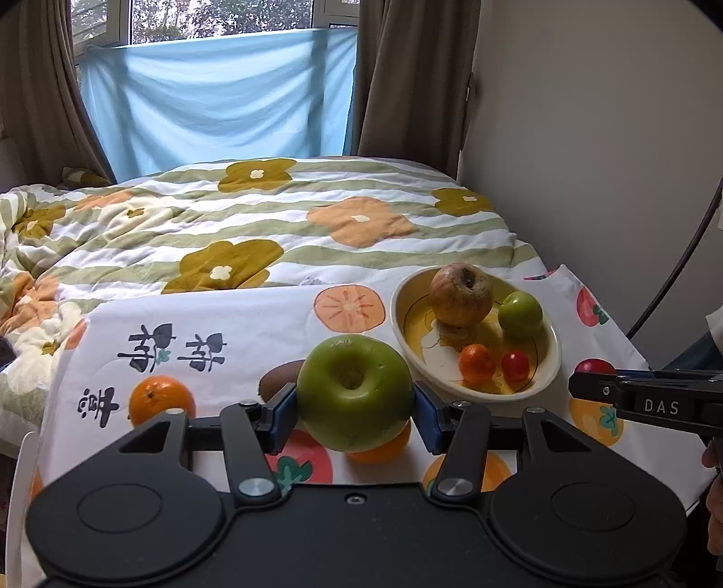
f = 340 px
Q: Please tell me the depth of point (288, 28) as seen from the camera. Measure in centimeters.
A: It's roughly 108.3 cm from the lens.
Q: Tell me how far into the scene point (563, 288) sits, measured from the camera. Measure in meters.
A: The camera is 0.450 m from point (563, 288).
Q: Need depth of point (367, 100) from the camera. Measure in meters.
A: Looks like 1.289 m.
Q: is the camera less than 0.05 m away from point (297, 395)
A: No.
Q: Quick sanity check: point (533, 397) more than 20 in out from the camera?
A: No.
